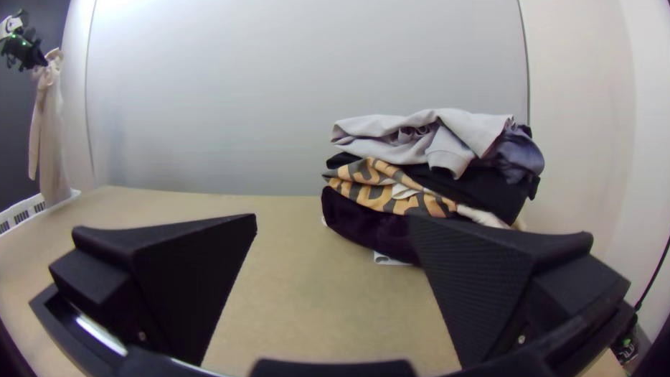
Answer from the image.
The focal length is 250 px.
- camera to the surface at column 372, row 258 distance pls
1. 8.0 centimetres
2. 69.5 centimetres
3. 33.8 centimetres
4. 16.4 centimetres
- 3
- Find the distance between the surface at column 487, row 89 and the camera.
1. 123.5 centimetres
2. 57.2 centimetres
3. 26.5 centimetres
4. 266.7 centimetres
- 2
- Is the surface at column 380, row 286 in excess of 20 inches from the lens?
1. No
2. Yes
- 1
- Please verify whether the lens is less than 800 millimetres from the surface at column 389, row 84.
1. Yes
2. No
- 1
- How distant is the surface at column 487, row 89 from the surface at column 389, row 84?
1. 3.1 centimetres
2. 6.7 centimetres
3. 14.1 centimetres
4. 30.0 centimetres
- 4
